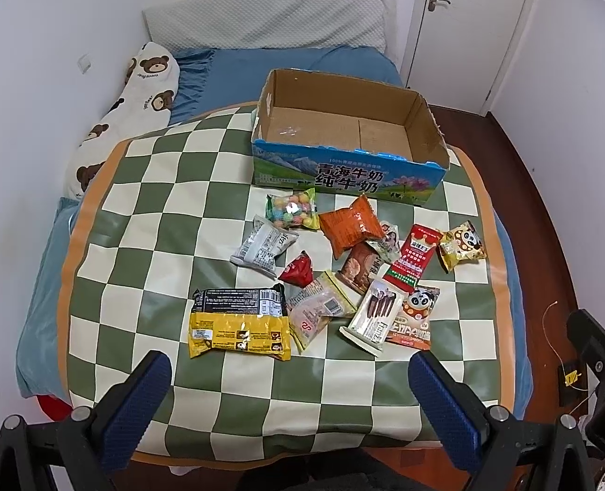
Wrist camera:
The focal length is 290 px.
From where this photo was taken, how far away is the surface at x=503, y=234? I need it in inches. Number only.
23.4

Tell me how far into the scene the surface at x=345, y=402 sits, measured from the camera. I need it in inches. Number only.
16.5

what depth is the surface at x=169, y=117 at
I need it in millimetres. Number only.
1247

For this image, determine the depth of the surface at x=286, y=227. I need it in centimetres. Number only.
55.8

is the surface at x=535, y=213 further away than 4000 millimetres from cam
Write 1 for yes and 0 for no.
0

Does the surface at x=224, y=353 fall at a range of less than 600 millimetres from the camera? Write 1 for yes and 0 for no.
1

